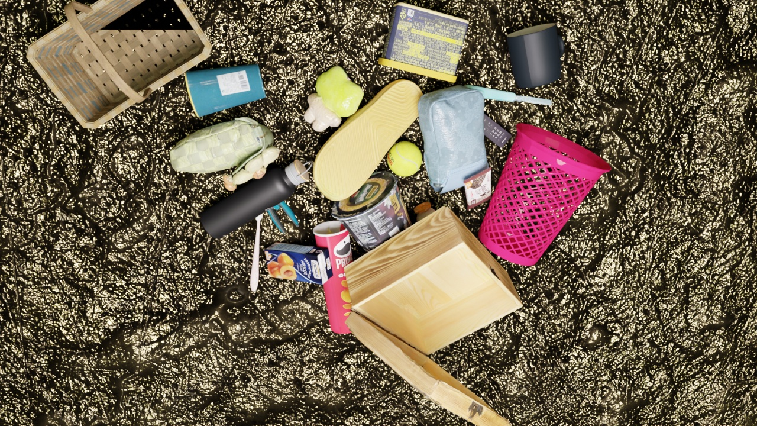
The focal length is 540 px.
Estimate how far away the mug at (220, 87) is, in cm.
93.4
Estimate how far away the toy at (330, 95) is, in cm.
97.0
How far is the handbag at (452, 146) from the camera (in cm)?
99.0
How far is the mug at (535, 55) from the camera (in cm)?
98.1
